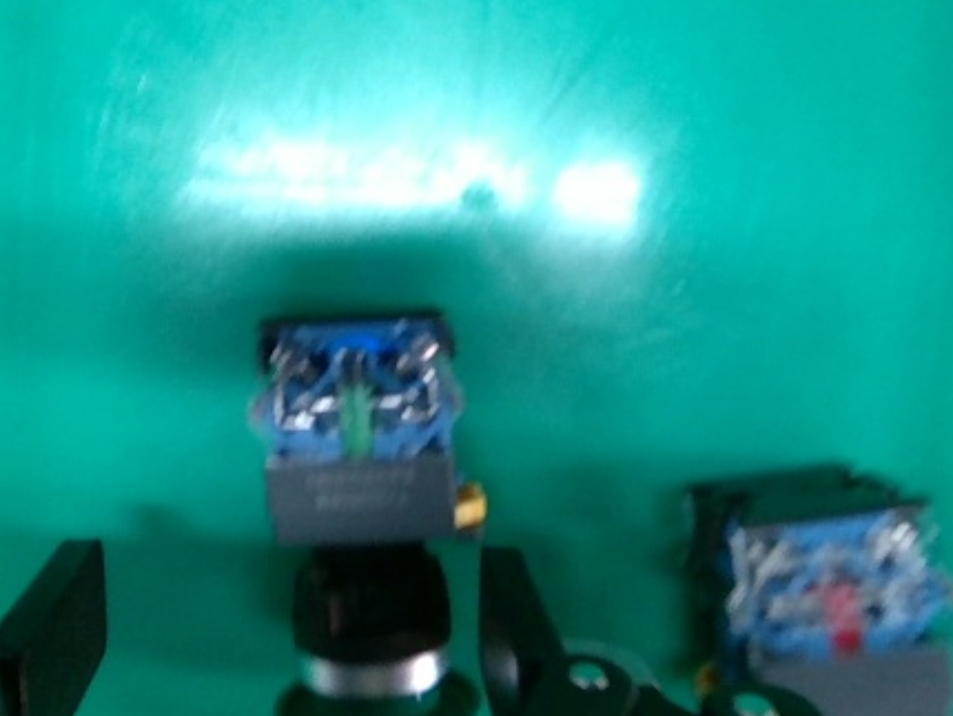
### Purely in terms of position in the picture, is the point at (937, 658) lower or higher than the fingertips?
lower

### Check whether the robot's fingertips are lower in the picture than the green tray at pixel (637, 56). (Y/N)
Y

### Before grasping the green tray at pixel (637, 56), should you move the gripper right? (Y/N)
Y

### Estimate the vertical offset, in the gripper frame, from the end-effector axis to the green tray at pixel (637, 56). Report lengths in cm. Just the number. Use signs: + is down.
-10.1

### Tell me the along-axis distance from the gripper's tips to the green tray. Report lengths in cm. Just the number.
1.7

